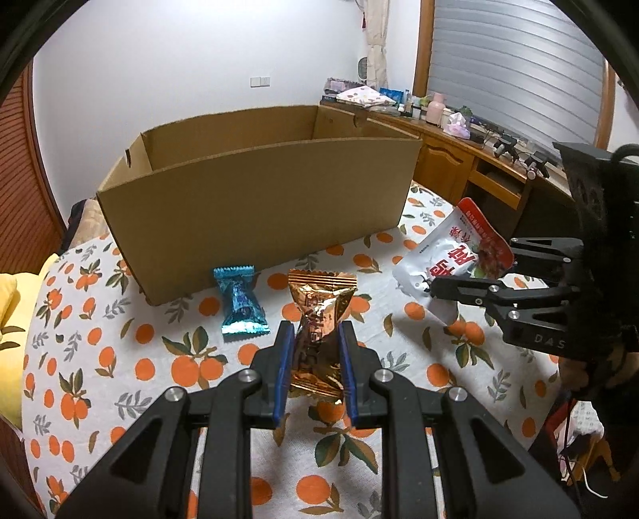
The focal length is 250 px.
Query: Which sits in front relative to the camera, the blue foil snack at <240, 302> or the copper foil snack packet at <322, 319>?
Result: copper foil snack packet
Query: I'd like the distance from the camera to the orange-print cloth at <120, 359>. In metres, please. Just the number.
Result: 0.147
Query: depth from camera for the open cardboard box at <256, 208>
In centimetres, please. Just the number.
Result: 18.6
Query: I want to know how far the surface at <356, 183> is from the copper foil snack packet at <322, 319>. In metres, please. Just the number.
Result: 0.152
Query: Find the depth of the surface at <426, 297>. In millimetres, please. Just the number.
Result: 176
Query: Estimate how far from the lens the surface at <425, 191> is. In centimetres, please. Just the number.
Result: 40.2
